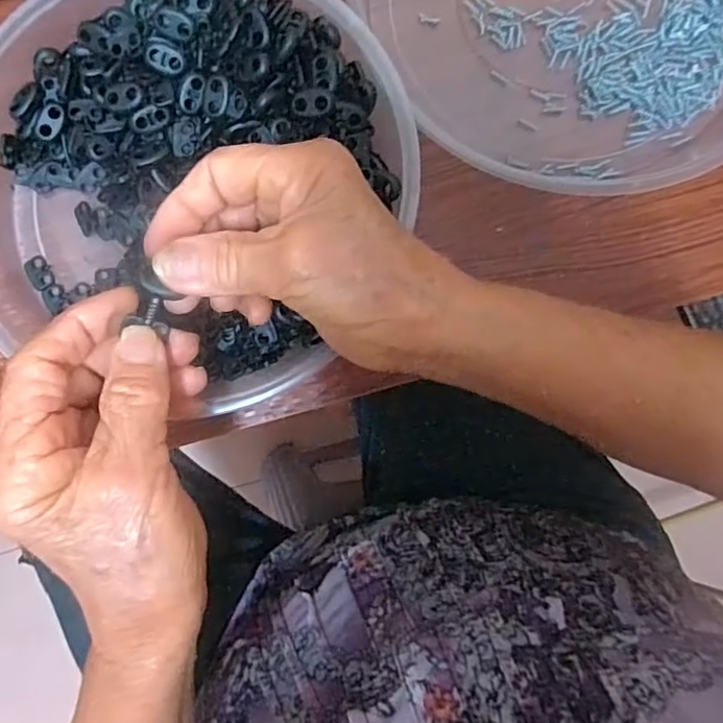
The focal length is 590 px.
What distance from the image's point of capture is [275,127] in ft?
0.891

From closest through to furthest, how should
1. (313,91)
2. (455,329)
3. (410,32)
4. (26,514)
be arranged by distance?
(26,514)
(455,329)
(313,91)
(410,32)

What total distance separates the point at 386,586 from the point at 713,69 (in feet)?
1.068

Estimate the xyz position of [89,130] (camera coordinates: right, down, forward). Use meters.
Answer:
(-0.142, -0.121, 0.278)

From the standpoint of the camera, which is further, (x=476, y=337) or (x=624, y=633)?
(x=624, y=633)

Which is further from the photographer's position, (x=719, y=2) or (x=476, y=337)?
(x=719, y=2)

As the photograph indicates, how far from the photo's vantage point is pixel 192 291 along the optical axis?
214 millimetres

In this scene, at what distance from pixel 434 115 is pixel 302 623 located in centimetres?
28.3

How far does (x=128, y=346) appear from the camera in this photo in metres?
0.208

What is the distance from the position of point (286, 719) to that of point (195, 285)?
0.724ft

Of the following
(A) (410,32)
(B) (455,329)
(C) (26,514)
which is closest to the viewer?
(C) (26,514)

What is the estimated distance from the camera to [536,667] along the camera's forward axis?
258mm

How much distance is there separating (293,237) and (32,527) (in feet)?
0.406

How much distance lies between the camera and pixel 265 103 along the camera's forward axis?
264 millimetres

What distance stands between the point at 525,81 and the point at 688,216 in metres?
0.112

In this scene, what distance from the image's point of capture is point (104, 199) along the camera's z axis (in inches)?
11.44

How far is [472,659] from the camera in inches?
10.68

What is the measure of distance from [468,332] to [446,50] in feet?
0.628

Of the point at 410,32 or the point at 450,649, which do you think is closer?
the point at 450,649

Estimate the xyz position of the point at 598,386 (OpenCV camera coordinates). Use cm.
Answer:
(8.6, 0.7, 23.9)

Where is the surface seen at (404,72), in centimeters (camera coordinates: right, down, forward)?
(2.2, -16.1, 31.4)

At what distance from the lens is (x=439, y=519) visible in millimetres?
367

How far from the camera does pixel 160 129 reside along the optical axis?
0.909ft
